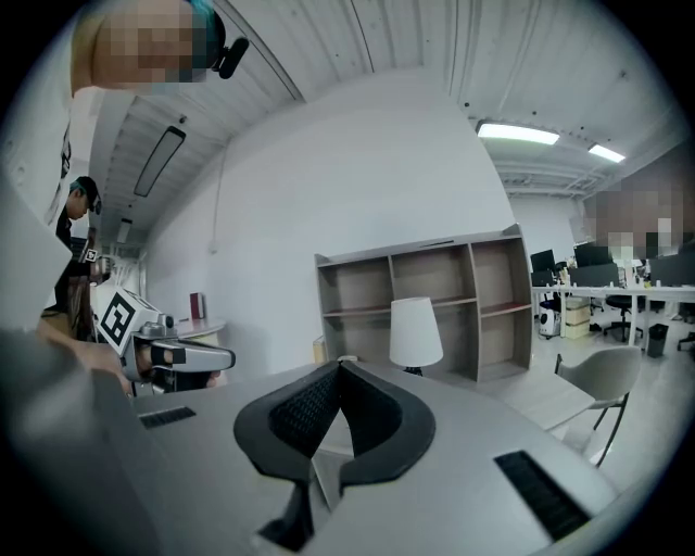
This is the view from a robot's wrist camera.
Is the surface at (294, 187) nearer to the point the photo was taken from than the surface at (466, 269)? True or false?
false

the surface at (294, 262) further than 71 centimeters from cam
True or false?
true

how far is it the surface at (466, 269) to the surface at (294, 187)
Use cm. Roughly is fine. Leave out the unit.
105

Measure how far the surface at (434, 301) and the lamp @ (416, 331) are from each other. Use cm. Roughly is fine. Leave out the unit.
30

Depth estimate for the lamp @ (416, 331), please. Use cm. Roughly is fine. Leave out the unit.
43

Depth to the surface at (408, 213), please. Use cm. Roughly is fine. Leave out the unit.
74

